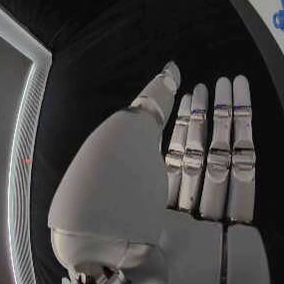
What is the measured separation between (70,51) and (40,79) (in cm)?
47.1

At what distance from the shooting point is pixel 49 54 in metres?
1.35

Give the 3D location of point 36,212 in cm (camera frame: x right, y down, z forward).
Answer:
(-97.9, 53.7, 98.7)

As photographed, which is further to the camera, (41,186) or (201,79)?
(41,186)

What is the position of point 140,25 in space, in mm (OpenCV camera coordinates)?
(-15, -660, 820)

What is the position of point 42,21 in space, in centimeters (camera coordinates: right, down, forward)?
(-112.8, -103.5, 102.7)

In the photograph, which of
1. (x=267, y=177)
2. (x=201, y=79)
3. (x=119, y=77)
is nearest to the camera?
(x=267, y=177)

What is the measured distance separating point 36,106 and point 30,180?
2.069 feet

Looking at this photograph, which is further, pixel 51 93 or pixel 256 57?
pixel 51 93

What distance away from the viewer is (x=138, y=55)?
77.3cm

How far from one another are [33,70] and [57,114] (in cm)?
72.4

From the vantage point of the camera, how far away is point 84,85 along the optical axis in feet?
3.12

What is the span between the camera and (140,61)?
754 mm

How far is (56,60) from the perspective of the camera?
132.7cm

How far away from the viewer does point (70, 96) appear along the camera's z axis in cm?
101.2

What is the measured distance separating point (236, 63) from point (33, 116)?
1.77 m

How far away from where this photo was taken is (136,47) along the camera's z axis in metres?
0.80

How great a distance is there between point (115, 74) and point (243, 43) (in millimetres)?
773

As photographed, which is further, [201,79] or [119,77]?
[119,77]

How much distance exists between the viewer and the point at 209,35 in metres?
0.59

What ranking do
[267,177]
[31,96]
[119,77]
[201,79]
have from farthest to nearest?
[31,96]
[119,77]
[201,79]
[267,177]

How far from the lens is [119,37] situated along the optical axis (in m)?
0.89

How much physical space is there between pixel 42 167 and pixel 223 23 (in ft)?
5.28
